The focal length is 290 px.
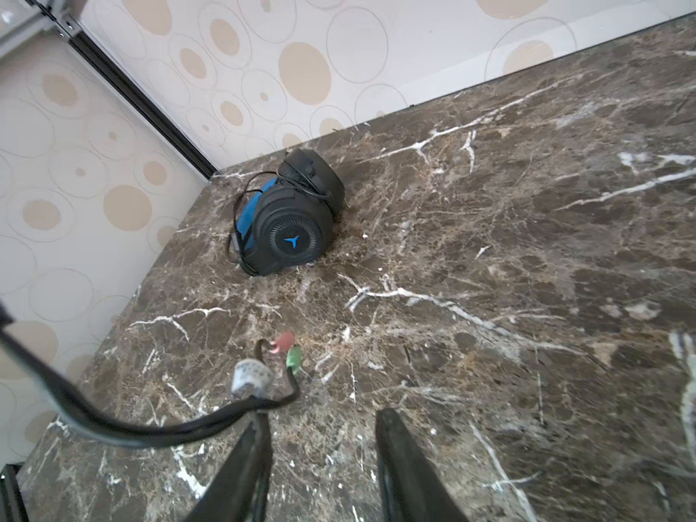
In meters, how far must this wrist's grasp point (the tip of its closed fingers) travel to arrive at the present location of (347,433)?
0.183

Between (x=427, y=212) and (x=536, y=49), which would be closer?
(x=427, y=212)

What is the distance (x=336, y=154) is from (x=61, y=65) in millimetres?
628

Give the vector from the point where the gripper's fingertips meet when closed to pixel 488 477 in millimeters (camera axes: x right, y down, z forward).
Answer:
(99, 82, 105)

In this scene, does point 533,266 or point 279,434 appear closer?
point 533,266

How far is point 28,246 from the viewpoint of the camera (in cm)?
52.8

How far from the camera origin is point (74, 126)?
23.09 inches

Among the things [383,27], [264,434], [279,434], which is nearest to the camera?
[264,434]

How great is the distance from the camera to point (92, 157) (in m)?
0.612

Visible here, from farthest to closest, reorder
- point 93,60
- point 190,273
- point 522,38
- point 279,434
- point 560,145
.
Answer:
point 93,60
point 190,273
point 522,38
point 560,145
point 279,434

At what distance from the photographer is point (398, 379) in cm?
25.8

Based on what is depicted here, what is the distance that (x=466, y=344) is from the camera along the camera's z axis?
24.9 centimetres

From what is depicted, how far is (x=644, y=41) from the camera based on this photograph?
1.071 feet

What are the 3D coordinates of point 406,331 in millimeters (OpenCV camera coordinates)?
(53, 61, 279)

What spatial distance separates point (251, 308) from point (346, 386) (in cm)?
19.0

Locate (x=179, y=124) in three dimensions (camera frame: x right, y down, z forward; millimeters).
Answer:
(-444, -336, 730)

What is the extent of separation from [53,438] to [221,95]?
0.692 m

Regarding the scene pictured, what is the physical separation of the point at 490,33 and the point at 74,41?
2.637 feet

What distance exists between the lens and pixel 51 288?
21.92 inches

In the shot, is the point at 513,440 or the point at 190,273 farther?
the point at 190,273

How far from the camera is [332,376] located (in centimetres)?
29.0

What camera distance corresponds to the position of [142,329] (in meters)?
0.523

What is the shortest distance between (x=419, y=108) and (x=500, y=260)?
11.49 inches

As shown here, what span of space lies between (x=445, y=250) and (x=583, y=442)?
16.8 cm

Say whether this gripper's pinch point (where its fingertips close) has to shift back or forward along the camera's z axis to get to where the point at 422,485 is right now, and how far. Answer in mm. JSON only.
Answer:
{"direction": "back", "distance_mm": 29}

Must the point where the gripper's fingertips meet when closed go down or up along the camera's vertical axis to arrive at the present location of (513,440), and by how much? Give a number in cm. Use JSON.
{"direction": "down", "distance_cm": 6.1}

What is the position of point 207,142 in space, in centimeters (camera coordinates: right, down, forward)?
(-38.0, -29.8, 75.6)
